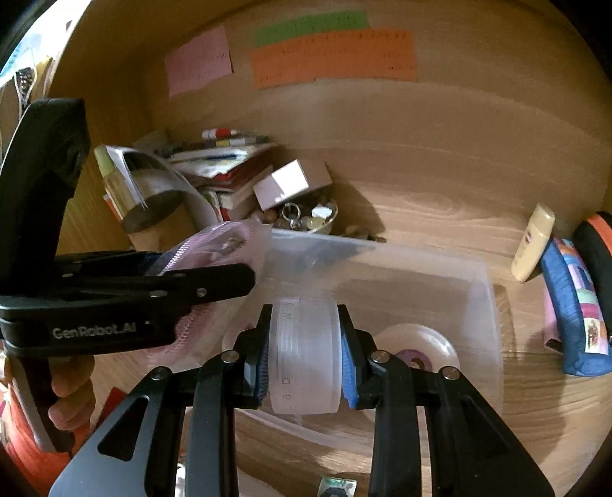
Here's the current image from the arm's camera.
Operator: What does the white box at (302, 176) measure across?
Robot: 3.6 centimetres
